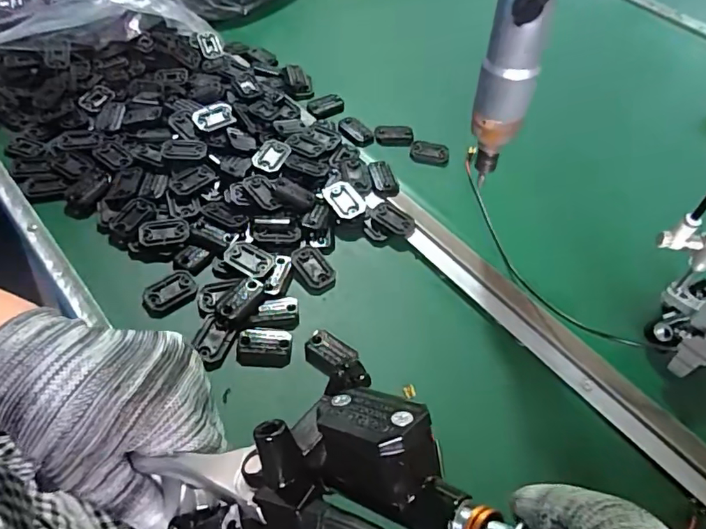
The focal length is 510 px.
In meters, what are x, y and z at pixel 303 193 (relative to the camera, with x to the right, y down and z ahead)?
(-0.047, -0.067, 0.482)

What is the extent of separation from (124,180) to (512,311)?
374 mm

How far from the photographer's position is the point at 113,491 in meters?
0.235

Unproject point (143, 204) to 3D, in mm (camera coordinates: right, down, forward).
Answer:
(-191, -55, 466)

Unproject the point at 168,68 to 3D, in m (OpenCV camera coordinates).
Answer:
(-0.212, -0.225, 0.588)

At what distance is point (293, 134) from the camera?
527mm

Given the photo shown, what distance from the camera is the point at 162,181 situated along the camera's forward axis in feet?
1.574

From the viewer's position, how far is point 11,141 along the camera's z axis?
52.3 cm

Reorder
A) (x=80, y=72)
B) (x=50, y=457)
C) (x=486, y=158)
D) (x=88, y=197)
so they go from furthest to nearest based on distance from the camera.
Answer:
1. (x=80, y=72)
2. (x=88, y=197)
3. (x=486, y=158)
4. (x=50, y=457)

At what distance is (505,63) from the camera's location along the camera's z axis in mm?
349

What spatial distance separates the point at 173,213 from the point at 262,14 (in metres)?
0.393

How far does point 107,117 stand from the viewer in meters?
0.537

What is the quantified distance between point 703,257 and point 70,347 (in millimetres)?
337

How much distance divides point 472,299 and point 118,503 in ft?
1.008

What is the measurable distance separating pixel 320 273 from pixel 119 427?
240mm

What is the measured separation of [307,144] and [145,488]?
0.362 m

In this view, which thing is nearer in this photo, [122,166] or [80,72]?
[122,166]

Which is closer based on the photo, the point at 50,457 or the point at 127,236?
the point at 50,457

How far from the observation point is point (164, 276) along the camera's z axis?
0.434 m

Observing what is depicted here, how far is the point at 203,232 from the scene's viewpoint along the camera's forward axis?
0.454 m

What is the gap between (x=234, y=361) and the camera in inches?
15.41

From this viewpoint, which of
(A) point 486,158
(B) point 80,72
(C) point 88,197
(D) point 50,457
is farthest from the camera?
(B) point 80,72

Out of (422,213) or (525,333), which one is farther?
(422,213)
